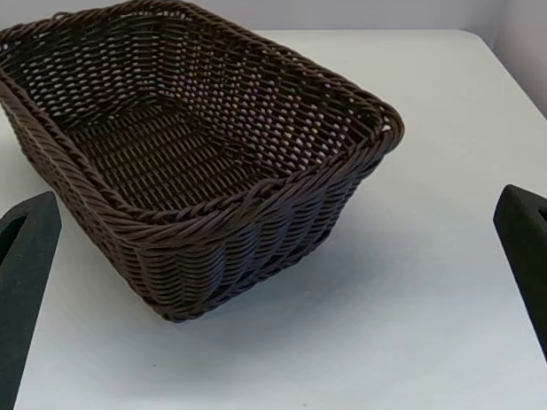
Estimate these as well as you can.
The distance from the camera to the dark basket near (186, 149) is 487 mm.
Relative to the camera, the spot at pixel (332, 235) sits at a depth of 426 mm.
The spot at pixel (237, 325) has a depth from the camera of 351 mm.
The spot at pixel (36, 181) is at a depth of 470 mm.
